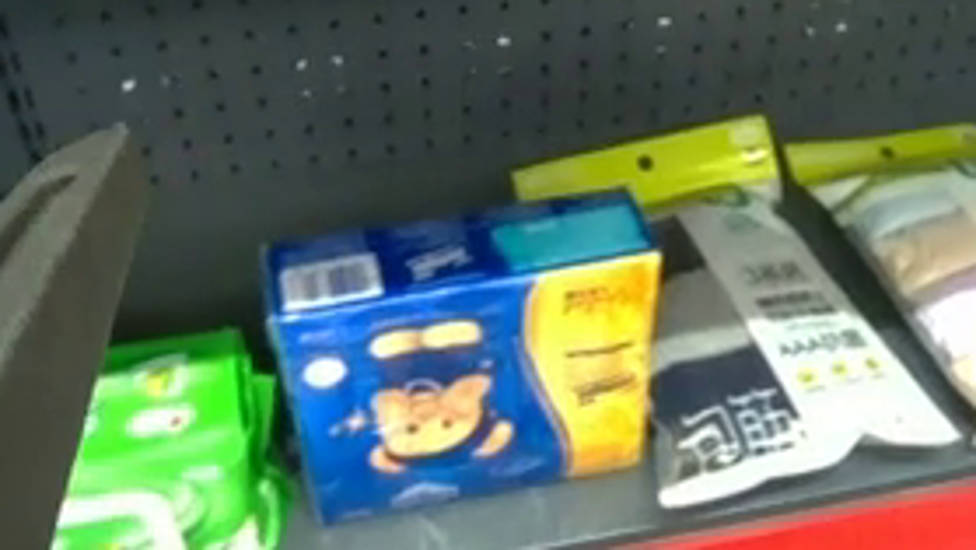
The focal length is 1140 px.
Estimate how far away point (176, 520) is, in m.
0.483
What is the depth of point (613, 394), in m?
0.520
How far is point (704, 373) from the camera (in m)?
0.562
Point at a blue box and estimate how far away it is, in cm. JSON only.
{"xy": [456, 362], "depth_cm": 48.2}
